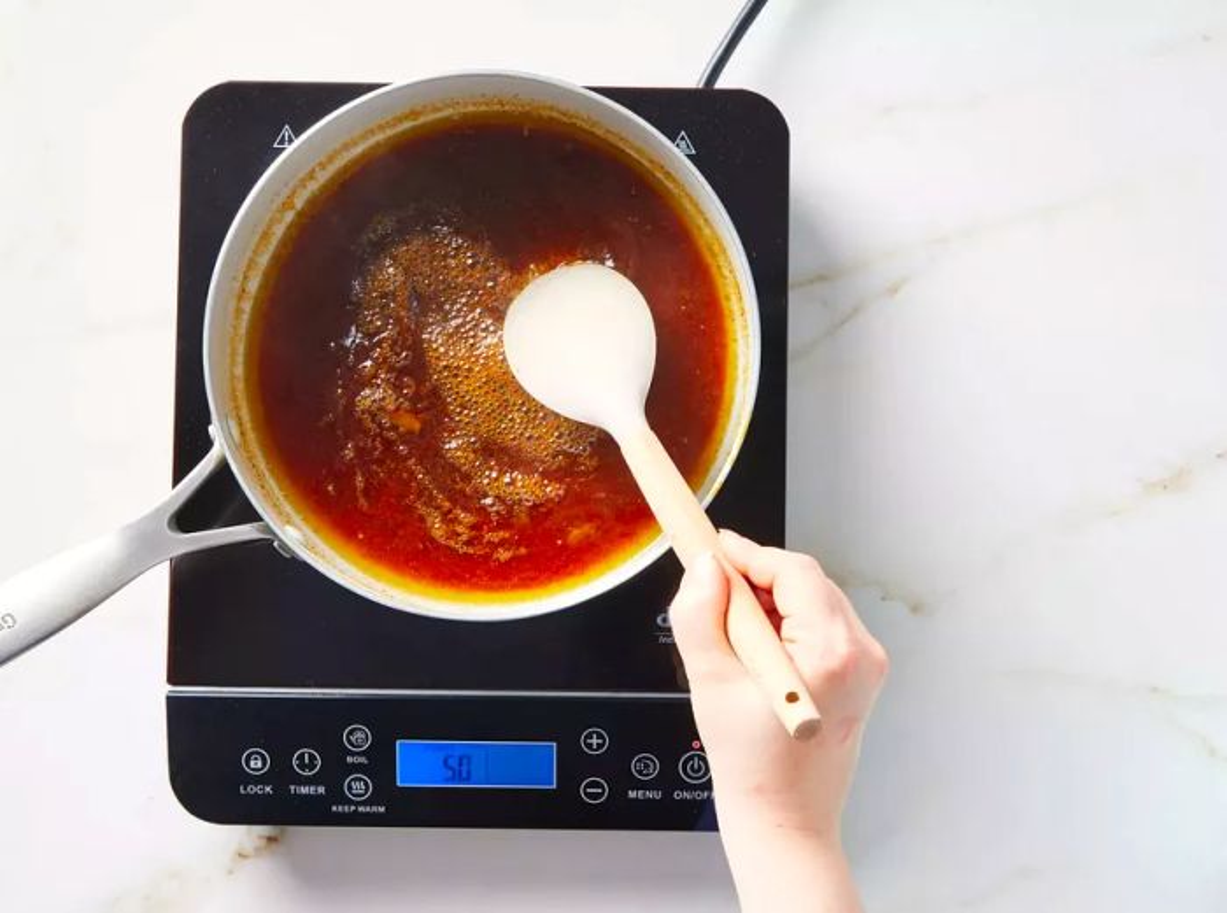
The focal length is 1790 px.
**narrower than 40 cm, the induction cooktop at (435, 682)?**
Yes.

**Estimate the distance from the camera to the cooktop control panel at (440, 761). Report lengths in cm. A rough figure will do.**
85

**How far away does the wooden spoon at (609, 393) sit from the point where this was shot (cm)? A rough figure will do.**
78

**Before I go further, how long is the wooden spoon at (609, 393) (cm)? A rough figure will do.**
23

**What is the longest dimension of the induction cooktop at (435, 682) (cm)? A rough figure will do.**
37

